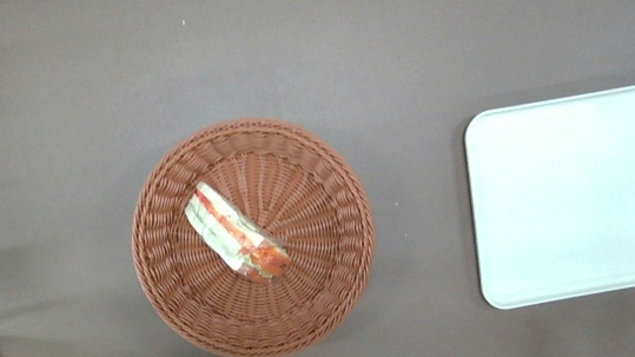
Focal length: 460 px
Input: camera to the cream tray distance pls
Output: 60.6cm
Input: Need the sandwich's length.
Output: 14.6cm
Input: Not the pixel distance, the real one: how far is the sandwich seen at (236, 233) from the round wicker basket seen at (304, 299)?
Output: 15.5cm
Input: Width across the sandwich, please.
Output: 5.0cm
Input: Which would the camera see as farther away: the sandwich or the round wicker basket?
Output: the round wicker basket
